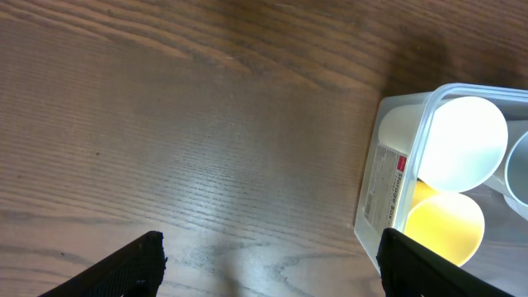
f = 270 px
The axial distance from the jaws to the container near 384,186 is 136 mm.
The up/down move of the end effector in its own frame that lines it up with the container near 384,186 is 67 mm down.
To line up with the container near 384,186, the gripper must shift right.
